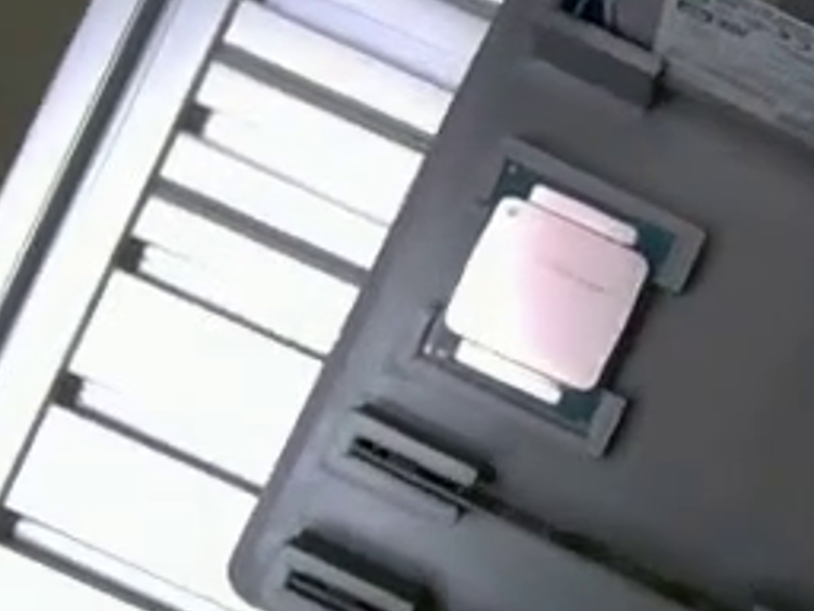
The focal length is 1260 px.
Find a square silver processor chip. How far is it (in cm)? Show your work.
Location: (548, 291)
Opposite edges: (471, 254), (628, 322)
Span in the image = √((628 − 471)² + (322 − 254)²) = 171 px
Real span ≈ 4.3 cm
Distance from the camera = focal length × real span / span in the image = 1260 × 4.3 / 171 = 31.7 cm
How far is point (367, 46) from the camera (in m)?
0.342
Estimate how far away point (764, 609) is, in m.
0.304
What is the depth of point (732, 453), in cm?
32.7
